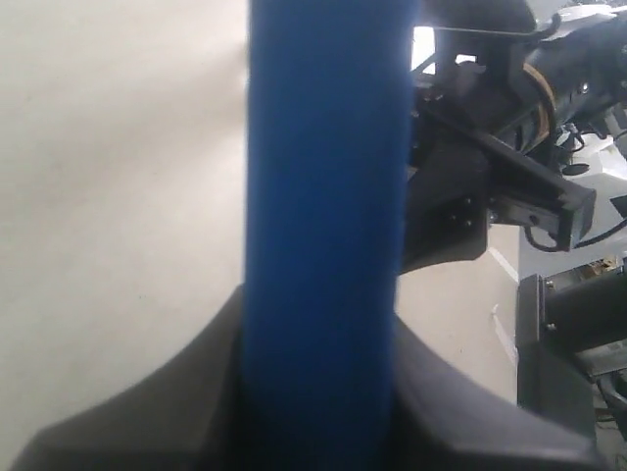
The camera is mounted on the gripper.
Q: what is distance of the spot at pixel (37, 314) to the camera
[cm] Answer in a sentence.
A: The spot at pixel (37, 314) lies at roughly 22.0 centimeters from the camera.
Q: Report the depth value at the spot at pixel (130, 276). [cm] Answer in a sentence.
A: The distance between the lens and the spot at pixel (130, 276) is 25.9 centimeters.
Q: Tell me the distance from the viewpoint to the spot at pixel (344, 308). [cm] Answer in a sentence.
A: The range from the camera to the spot at pixel (344, 308) is 6.9 centimeters.
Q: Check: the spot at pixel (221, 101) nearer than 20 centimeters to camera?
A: no
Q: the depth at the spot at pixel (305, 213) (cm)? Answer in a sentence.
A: The spot at pixel (305, 213) has a depth from the camera of 6.7 centimeters.
